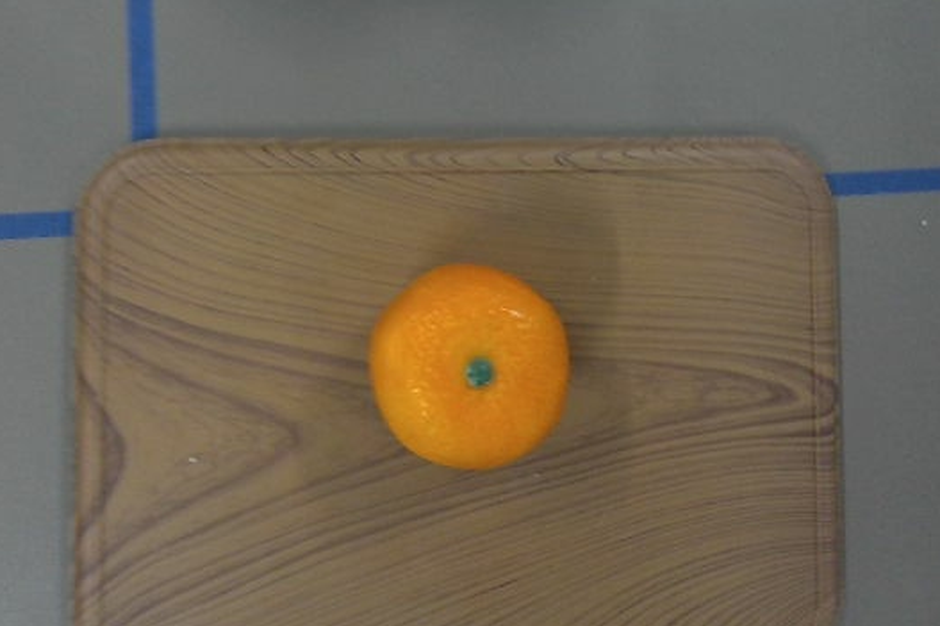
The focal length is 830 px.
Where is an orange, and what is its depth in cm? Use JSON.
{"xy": [468, 346], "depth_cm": 27.4}
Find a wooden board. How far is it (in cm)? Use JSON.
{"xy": [254, 502], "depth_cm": 31.7}
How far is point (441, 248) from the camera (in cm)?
32.7
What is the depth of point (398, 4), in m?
0.34
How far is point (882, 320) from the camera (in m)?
0.35
